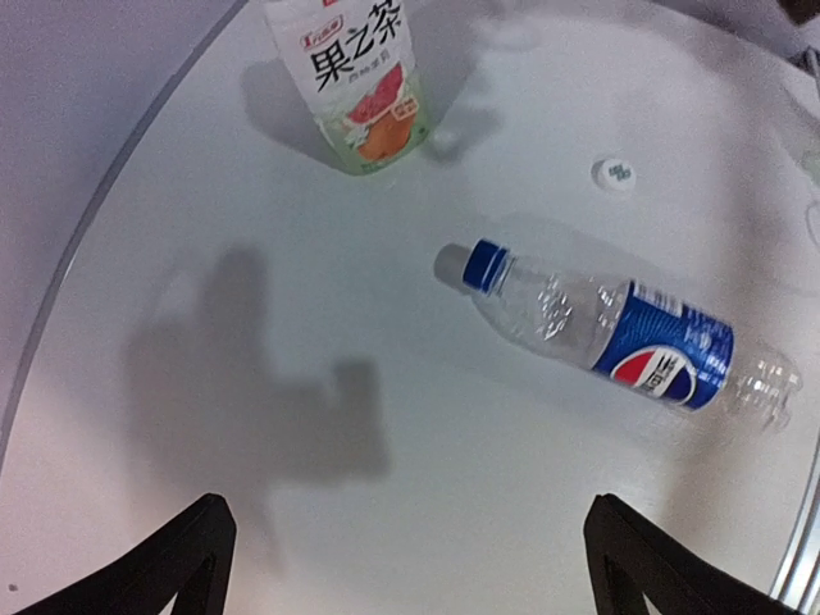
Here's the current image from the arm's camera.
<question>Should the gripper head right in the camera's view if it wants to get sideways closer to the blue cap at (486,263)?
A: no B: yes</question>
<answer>B: yes</answer>
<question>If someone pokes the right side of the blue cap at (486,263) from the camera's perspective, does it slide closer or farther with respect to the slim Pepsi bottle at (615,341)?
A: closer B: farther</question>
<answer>B: farther</answer>
